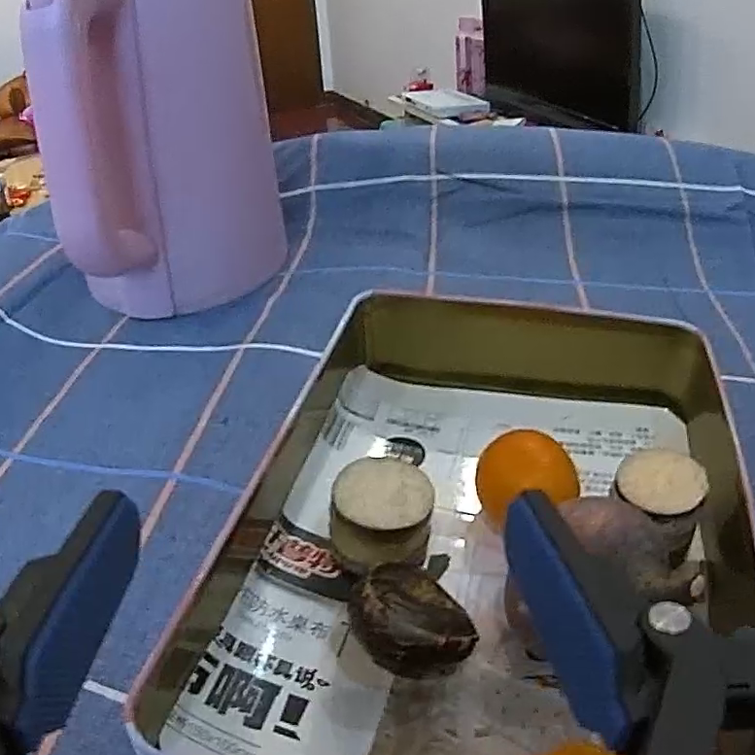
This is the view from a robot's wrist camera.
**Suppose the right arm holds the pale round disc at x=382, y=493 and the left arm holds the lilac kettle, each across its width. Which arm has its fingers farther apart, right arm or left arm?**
Left arm

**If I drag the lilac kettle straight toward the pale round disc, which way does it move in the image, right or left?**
Right

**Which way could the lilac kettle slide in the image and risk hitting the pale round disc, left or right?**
Right

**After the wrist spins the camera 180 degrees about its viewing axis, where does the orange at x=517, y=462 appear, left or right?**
Left

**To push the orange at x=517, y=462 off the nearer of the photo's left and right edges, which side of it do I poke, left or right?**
Left

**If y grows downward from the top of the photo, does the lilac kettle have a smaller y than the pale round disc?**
Yes

